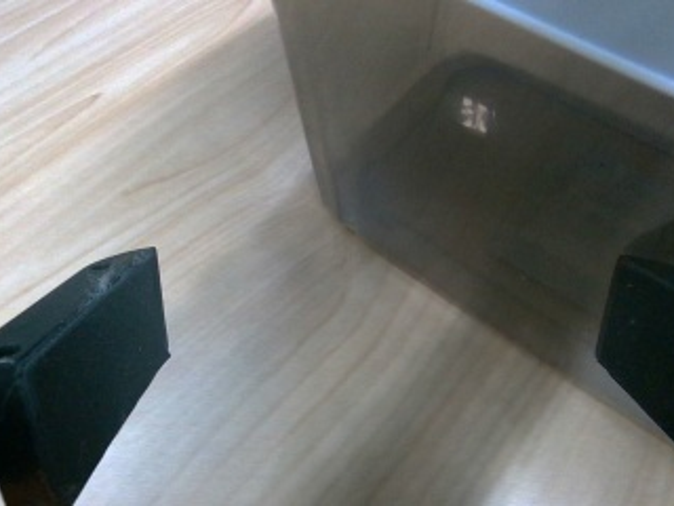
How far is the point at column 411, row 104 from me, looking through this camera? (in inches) 3.8 inches
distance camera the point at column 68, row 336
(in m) 0.062 metres
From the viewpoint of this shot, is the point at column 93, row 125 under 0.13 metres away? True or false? False
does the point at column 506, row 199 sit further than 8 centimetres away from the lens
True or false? True
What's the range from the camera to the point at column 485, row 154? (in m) 0.095 metres
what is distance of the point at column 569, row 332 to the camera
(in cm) 12.5 centimetres
